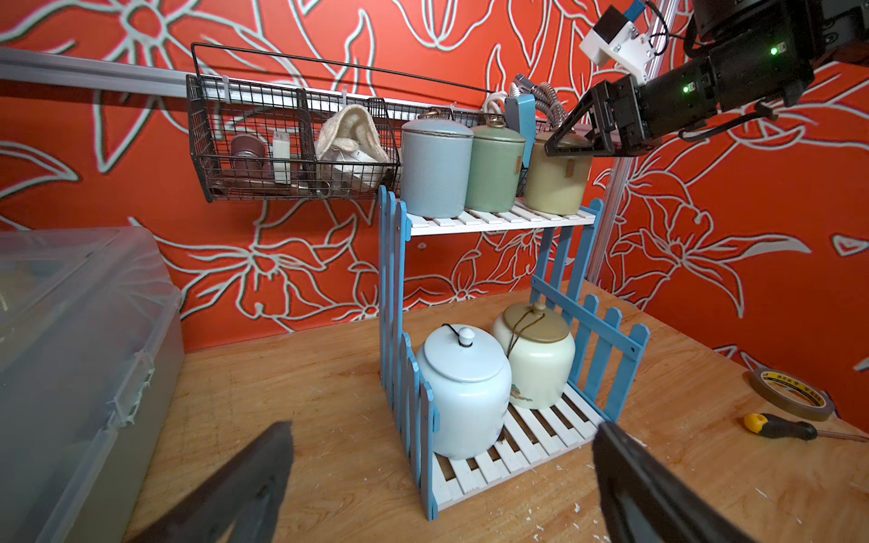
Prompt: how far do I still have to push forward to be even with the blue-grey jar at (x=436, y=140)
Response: 255 mm.

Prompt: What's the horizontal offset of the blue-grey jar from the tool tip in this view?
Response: Left 3 mm.

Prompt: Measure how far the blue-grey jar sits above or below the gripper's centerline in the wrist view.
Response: Up 53 mm.

